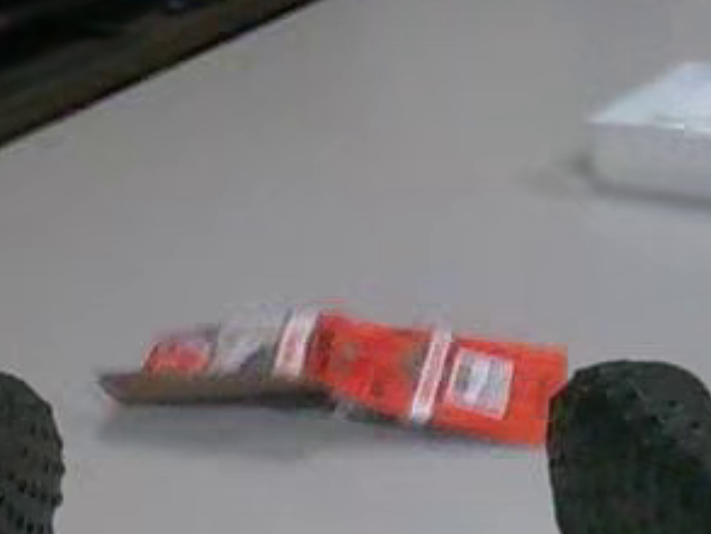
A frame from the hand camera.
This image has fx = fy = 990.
From where the picture was taken, the spot at pixel (214,450) is about 324 millimeters away.
Comparing how far the spot at pixel (168,375) and the spot at pixel (656,484) are from the camera, the farther is the spot at pixel (168,375).
Of the spot at pixel (353,384) and the spot at pixel (535,185), the camera is closer to the spot at pixel (353,384).
The spot at pixel (112,435) appears at a camera distance of 336 millimeters.
Relative to the camera, the spot at pixel (520,404) sits at a depth of 307 millimeters.
